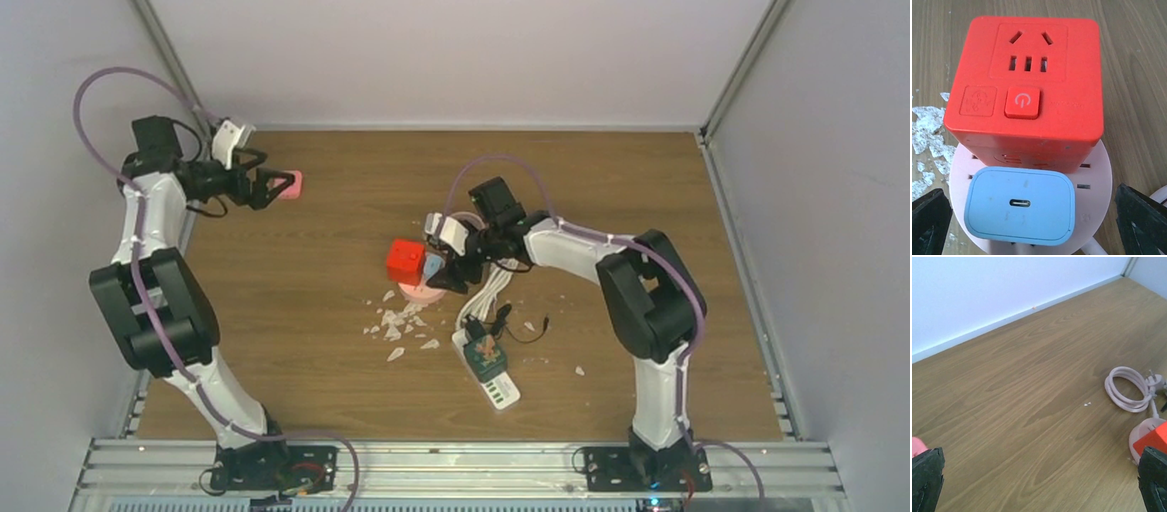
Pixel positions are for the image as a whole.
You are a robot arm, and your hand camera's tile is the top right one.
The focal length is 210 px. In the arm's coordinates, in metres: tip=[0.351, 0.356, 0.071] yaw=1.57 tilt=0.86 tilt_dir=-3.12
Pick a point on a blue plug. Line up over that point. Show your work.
Blue plug: pixel (1019, 204)
Spot straight below the gripper: (1032, 199)
Error right in the picture ≈ -0.005 m
Error up in the picture ≈ -0.003 m
Picture right, in the arm's axes = (cos(yaw), sin(yaw)) = (cos(1.57), sin(1.57)) = (0.001, 1.000)
Picture up, in the arm's axes = (-sin(yaw), cos(yaw)) = (-1.000, 0.001)
Move = error right × picture right + error up × picture up = -0.005 × (0.001, 1.000) + (-0.003) × (-1.000, 0.001) = (0.003, -0.005) m
Target = tip + move = (0.351, 0.356) + (0.003, -0.005) = (0.354, 0.351) m
Length of the move = √(0.003² + (-0.005)²) = 0.006 m
Lined up before moving (within 0.02 m)? 0.006 < 0.02, so yes
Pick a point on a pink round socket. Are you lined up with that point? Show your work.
Pink round socket: pixel (1097, 186)
Spot straight below the gripper: (1032, 199)
Error right in the picture ≈ 0.038 m
Error up in the picture ≈ 0.009 m
Picture right, in the arm's axes = (cos(yaw), sin(yaw)) = (cos(1.57), sin(1.57)) = (0.001, 1.000)
Picture up, in the arm's axes = (-sin(yaw), cos(yaw)) = (-1.000, 0.001)
Move = error right × picture right + error up × picture up = 0.038 × (0.001, 1.000) + 0.009 × (-1.000, 0.001) = (-0.009, 0.038) m
Target = tip + move = (0.351, 0.356) + (-0.009, 0.038) = (0.342, 0.394) m
Length of the move = √((-0.009)² + 0.038²) = 0.039 m
Lined up (within 0.02 m)? 0.039 ≥ 0.02, so no
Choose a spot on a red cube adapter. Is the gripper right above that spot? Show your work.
Red cube adapter: pixel (1028, 85)
Spot straight below the gripper: (1032, 199)
Error right in the picture ≈ 0.000 m
Error up in the picture ≈ 0.039 m
Picture right, in the arm's axes = (cos(yaw), sin(yaw)) = (cos(1.57), sin(1.57)) = (0.001, 1.000)
Picture up, in the arm's axes = (-sin(yaw), cos(yaw)) = (-1.000, 0.001)
Move = error right × picture right + error up × picture up = 0.000 × (0.001, 1.000) + 0.039 × (-1.000, 0.001) = (-0.039, 0.000) m
Target = tip + move = (0.351, 0.356) + (-0.039, 0.000) = (0.312, 0.356) m
Length of the move = √((-0.039)² + 0.000²) = 0.039 m
Lined up (within 0.02 m)? 0.039 ≥ 0.02, so no
